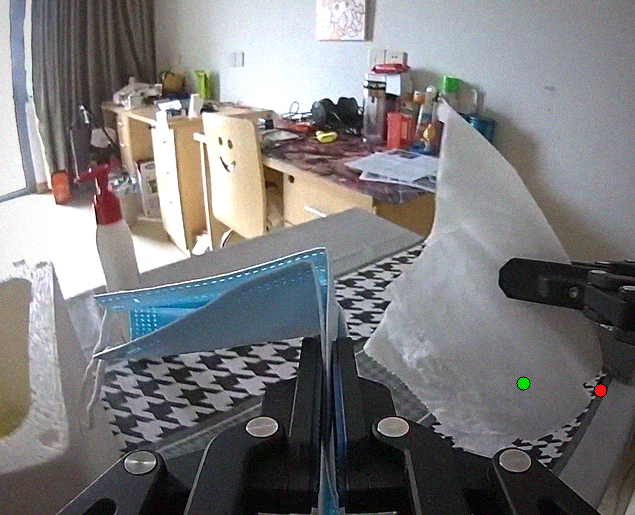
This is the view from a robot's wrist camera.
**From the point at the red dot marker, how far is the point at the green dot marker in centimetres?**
27.2 cm

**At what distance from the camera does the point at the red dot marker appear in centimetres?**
33.1 cm

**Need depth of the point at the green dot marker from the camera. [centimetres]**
17.3 cm

